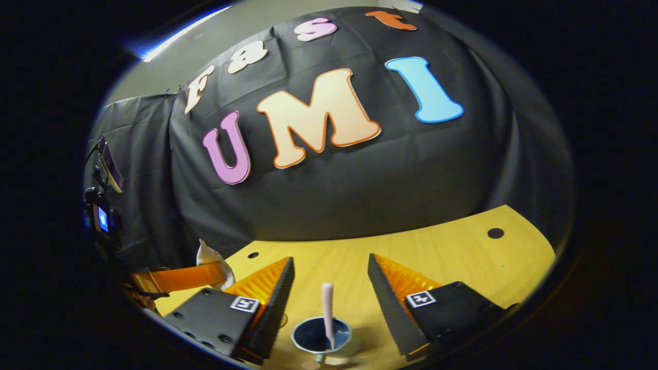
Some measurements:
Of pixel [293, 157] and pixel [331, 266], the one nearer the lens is pixel [331, 266].
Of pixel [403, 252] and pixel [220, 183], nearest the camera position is pixel [403, 252].
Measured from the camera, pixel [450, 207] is 16.5 in away.
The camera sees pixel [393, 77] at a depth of 15.3 in.
